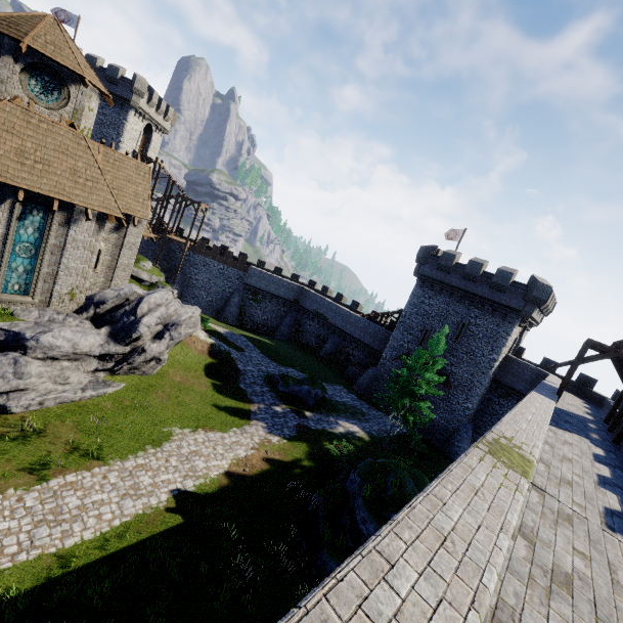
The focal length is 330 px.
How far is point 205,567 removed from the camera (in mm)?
12466

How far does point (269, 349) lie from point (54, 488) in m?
24.8

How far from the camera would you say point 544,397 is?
581 inches

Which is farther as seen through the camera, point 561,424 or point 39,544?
point 561,424

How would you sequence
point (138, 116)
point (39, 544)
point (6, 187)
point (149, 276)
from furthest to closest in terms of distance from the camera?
point (138, 116) > point (149, 276) > point (6, 187) > point (39, 544)

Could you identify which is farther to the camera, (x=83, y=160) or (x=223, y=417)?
(x=223, y=417)

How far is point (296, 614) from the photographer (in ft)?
7.16

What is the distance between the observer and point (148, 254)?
147 feet

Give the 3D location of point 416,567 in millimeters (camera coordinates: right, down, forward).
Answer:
(940, 2277, 2937)

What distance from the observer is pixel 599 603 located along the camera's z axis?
4.96 metres

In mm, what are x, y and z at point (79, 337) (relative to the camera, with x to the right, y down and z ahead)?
(-11543, 1266, 16355)

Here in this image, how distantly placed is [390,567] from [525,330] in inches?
1432

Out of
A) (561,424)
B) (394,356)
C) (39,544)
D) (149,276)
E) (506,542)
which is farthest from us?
(394,356)

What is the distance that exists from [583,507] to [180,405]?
19.6 metres

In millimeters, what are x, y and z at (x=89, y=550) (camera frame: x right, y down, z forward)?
(-7693, 8296, 11485)

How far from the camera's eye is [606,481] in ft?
34.3

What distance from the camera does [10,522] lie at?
11243mm

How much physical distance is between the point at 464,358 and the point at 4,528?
31088mm

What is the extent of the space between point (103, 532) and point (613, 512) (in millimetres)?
16126

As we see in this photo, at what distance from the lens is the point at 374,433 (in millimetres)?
27841

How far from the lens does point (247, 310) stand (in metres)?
48.3

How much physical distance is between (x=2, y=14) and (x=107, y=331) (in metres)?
15.8
